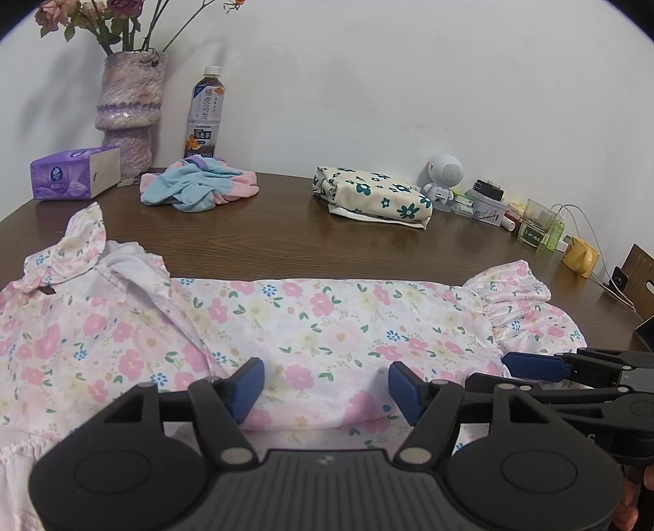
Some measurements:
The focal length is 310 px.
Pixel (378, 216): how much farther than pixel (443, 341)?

It's 9 inches deeper.

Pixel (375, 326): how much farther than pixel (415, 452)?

It's 6 inches deeper.

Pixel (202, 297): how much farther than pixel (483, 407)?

It's 4 inches deeper.

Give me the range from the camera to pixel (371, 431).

Pixel (371, 431) sits about 6 inches away.

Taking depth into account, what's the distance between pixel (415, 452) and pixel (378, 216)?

Best guess: 17 inches.

